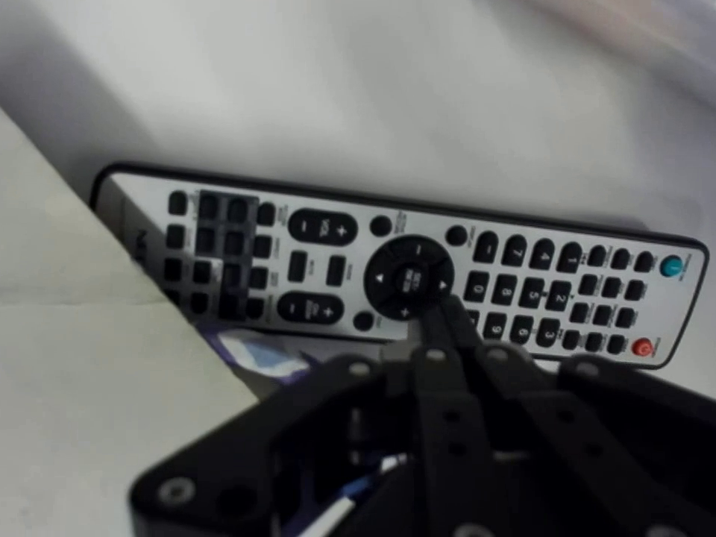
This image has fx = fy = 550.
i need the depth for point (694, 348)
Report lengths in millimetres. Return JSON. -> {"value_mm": 235}
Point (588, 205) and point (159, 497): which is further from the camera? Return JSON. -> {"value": "point (588, 205)"}
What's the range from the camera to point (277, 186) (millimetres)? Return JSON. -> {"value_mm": 166}
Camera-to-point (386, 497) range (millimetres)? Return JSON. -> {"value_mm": 87}
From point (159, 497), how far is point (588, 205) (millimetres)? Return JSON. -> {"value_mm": 180}
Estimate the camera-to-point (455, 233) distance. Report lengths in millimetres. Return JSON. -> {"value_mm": 180}
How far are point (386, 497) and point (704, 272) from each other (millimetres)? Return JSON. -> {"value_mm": 167}
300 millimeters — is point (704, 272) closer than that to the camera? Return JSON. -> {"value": true}
